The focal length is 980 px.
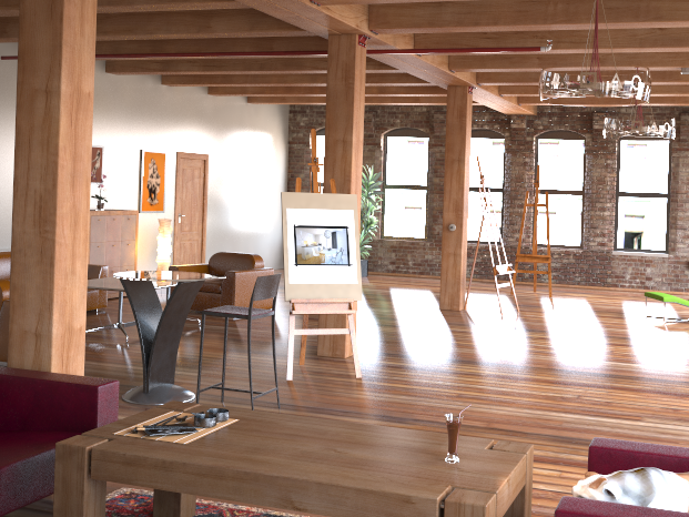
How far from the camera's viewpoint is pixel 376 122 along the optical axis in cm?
1884

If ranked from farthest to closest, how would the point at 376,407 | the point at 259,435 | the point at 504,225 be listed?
1. the point at 504,225
2. the point at 376,407
3. the point at 259,435

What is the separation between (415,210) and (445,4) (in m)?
10.1

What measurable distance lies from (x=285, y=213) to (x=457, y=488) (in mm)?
5168

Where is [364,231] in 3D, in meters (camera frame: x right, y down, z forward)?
(0.38, -0.52, 18.46)

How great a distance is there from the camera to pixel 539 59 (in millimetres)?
11479

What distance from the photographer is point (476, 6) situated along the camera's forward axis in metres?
8.77

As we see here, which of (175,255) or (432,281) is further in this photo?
(432,281)

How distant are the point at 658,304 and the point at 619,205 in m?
2.80

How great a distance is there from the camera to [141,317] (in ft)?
24.0

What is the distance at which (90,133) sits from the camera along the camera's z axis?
5.42 m

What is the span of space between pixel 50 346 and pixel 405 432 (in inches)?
80.8

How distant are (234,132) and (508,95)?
5.14 meters

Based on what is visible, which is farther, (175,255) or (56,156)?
(175,255)

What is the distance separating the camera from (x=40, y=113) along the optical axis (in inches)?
205

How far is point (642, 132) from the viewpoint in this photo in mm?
10821

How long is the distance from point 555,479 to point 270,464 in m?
2.43

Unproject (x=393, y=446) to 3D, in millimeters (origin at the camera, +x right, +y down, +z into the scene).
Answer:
(202, 770, 4099)

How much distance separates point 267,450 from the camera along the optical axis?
13.0 feet

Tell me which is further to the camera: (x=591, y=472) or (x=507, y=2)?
(x=507, y=2)

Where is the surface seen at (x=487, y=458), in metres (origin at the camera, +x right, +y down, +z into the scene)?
(0.57, 0.79, 3.96)

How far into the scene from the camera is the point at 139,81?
569 inches

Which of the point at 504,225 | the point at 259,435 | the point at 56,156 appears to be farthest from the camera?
the point at 504,225
